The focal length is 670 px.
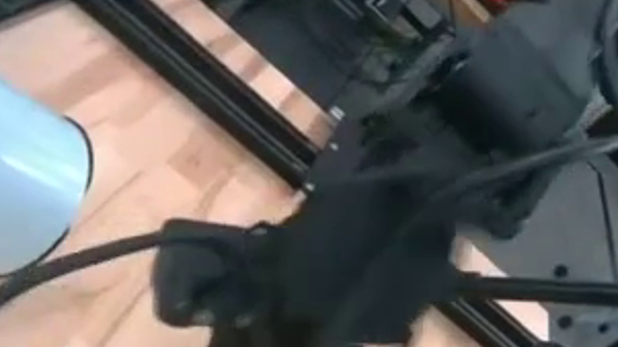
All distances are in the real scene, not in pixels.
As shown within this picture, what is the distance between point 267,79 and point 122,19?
0.197 meters

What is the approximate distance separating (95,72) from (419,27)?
2.554 meters

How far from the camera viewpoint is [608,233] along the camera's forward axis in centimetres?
392.6

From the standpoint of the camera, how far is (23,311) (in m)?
0.468

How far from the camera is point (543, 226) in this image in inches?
133.49

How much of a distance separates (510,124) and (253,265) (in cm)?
13.2

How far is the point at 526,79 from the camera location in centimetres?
30.2

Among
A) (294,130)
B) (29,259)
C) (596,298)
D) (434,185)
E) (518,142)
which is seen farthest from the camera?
(294,130)

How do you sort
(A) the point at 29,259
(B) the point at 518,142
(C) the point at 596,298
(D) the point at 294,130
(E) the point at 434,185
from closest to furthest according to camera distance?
1. (E) the point at 434,185
2. (B) the point at 518,142
3. (A) the point at 29,259
4. (C) the point at 596,298
5. (D) the point at 294,130

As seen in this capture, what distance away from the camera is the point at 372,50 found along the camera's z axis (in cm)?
294.9

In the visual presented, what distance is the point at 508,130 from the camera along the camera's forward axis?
29.7 centimetres

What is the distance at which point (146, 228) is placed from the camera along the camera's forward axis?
0.586m

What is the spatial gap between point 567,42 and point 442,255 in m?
0.153

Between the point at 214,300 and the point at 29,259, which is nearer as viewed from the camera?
the point at 214,300

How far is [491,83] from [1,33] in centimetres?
49.5

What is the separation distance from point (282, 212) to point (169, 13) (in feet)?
0.936

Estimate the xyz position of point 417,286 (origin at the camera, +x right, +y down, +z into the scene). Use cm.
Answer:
(4.1, 4.3, 24.6)

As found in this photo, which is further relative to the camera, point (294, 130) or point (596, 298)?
point (294, 130)

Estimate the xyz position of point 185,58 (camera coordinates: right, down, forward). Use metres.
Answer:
(-0.131, -0.123, 0.771)

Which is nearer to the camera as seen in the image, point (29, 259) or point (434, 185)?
point (434, 185)

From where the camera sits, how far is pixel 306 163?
2.542 feet

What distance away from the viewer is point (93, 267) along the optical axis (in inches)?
20.67

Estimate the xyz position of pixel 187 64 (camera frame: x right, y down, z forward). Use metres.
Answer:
(-0.128, -0.116, 0.767)
